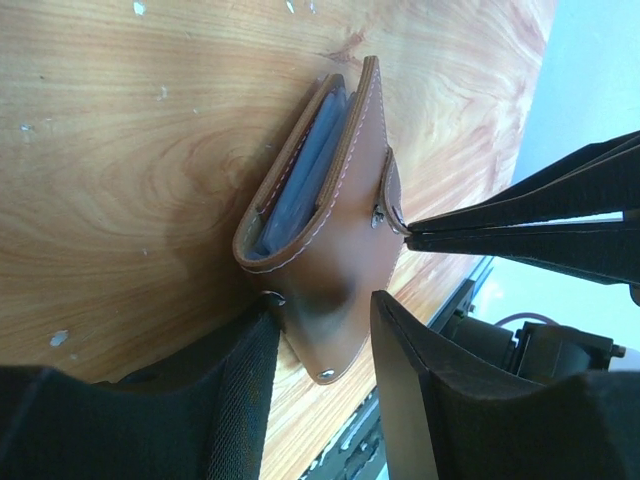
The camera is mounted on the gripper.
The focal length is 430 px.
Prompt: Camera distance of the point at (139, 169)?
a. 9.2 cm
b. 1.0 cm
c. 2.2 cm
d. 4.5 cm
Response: a.

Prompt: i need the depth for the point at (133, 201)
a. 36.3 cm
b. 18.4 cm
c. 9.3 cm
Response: c.

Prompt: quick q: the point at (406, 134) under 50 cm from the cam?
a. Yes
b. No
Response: a.

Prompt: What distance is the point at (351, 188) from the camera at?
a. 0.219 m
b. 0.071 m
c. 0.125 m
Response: c.

